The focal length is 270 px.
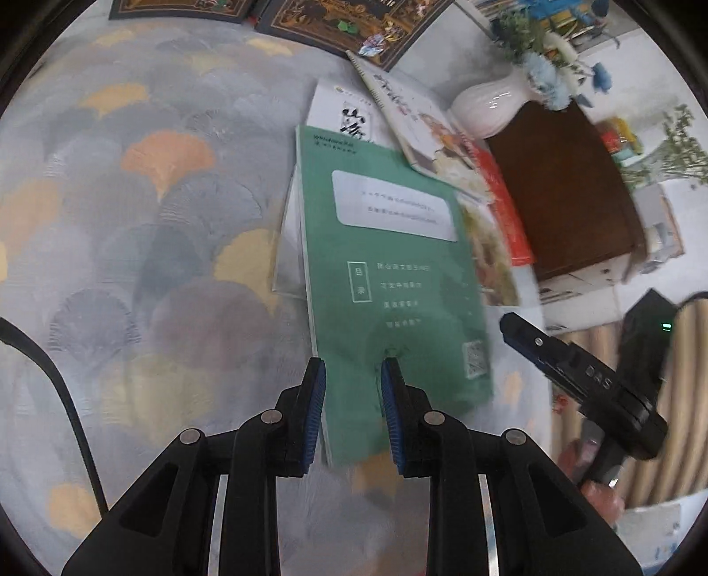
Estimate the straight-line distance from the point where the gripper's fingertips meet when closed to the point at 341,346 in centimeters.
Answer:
2.0

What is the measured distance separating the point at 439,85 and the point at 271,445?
1.810ft

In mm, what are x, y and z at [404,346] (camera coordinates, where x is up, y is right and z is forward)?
(-33, 34, 171)

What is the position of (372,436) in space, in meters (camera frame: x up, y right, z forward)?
(-0.084, 0.013, 0.147)

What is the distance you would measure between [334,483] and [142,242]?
16.6cm

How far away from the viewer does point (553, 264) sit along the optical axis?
14.83 inches

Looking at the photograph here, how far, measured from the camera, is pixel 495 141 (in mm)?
426

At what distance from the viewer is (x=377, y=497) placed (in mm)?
140

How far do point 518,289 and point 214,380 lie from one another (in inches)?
14.57

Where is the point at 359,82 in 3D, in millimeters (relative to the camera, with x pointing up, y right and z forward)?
(252, 10, 250)

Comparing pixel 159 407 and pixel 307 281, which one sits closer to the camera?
pixel 159 407

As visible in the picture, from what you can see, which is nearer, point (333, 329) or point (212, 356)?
point (212, 356)

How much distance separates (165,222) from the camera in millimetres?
113

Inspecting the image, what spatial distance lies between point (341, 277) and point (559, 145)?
18.79 inches

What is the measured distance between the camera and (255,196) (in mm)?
146

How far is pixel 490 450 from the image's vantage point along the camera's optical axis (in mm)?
64

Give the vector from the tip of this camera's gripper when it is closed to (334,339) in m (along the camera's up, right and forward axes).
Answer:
(0.011, -0.009, 0.017)

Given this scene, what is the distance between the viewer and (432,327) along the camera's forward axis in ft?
0.62

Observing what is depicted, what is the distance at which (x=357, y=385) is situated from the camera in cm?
14.9

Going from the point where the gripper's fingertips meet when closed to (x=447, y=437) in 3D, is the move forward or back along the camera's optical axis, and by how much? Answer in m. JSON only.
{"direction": "back", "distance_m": 0.064}

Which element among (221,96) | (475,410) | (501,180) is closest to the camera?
(221,96)

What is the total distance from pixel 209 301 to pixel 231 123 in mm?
125

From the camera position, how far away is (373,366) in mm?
157

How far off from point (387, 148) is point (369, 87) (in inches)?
3.88

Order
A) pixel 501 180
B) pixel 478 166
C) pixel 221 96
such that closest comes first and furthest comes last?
pixel 221 96
pixel 478 166
pixel 501 180

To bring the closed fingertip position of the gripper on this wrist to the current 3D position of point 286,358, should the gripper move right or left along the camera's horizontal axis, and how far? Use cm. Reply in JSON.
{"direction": "left", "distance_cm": 3.3}

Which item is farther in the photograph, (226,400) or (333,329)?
(333,329)
